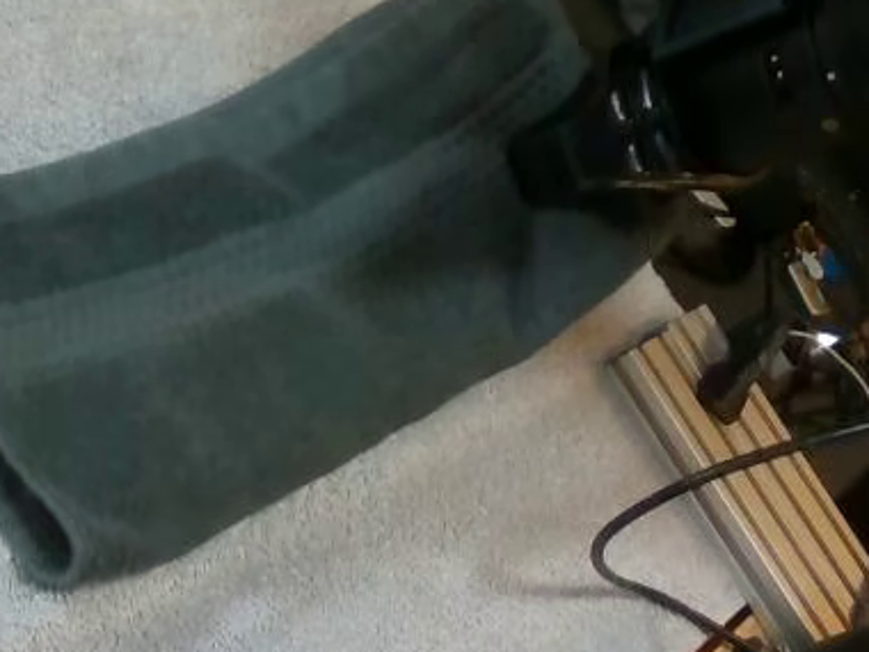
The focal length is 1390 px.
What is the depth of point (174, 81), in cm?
55.9
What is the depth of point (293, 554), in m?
0.491
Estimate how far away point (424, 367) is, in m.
0.554
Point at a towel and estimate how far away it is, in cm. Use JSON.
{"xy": [165, 323], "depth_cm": 49.6}
